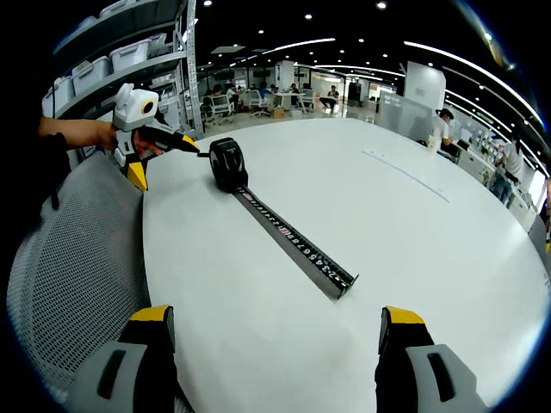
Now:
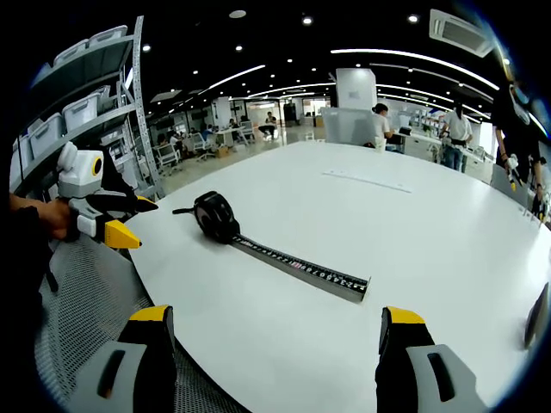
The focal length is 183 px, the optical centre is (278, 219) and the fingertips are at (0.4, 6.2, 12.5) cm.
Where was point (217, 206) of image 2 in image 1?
[227, 151]
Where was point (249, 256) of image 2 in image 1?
[245, 210]
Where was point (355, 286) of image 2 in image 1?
[337, 278]
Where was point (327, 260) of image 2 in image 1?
[324, 241]
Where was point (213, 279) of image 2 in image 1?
[201, 222]
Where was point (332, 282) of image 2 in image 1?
[314, 264]
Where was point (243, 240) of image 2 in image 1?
[246, 192]
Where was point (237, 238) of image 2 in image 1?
[241, 189]
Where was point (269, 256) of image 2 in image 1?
[262, 215]
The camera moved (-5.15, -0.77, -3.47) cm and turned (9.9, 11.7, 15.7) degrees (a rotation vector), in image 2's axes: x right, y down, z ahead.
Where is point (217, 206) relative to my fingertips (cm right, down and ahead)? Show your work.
In image 1: (227, 151)
Lens distortion: small
Corrected for the turn = (227, 151) rotated by (-9.9, -11.7, -15.7) degrees = (174, 202)
Parallax in x = 174 - 217 = -43 px
Pixels from centre = 174 - 278 = -104 px
Depth = (focal length · move right - pixels from centre · move ahead) / parallax = (183 · (-5.15) - (-104) · (-3.47)) / (-43) = (-942.45 - 360.88) / (-43) = -1303.33 / (-43) = 30.3 cm
Right of the camera ≈ -10.5 cm
Down from the camera ≈ -2.3 cm
From the fingertips = (right, down, depth) - fingertips = (-10.5, -2.3, 30.3) - (0.4, 6.2, 12.5) = (-10.9, -8.5, 17.8) cm
Would the fingertips close on that exact spot? no
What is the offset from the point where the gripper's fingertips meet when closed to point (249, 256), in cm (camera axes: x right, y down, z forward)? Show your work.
In image 1: (245, 210)
Lens distortion: small
Corrected for the turn = (245, 210) rotated by (-9.9, -11.7, -15.7) degrees = (207, 257)
Parallax in x = 207 - 249 = -42 px
Pixels from centre = 207 - 278 = -71 px
Depth = (focal length · move right - pixels from centre · move ahead) / parallax = (183 · (-5.15) - (-71) · (-3.47)) / (-42) = (-942.45 - 246.37) / (-42) = -1188.82 / (-42) = 28.3 cm
Right of the camera ≈ -4.6 cm
Down from the camera ≈ 5.9 cm
From the fingertips = (right, down, depth) - fingertips = (-4.6, 5.9, 28.3) - (0.4, 6.2, 12.5) = (-5.0, -0.3, 15.8) cm
Would the fingertips close on that exact spot? no
